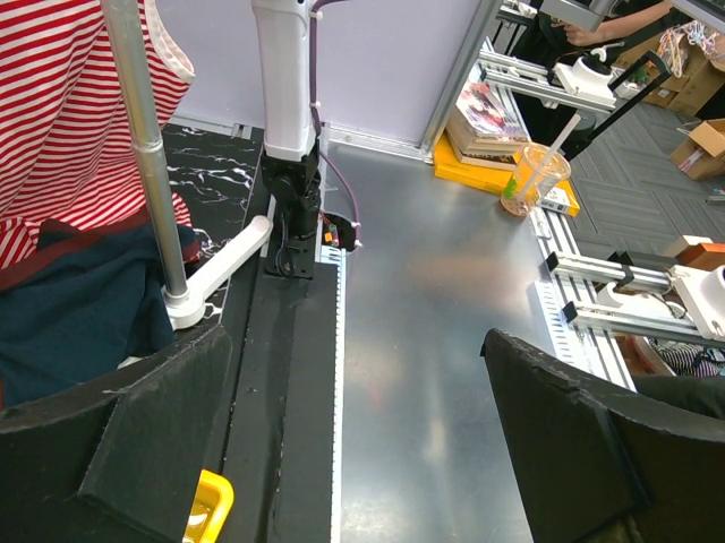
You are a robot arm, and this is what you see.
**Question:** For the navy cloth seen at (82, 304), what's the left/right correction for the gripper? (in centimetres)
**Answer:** Left: 26.7 cm.

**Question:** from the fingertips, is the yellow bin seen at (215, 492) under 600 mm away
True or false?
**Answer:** True.

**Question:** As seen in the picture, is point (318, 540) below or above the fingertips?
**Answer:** Below.

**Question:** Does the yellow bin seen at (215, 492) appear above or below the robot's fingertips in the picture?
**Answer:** Below.

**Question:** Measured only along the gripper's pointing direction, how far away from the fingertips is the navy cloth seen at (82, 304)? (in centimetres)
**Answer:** 16.4 cm.

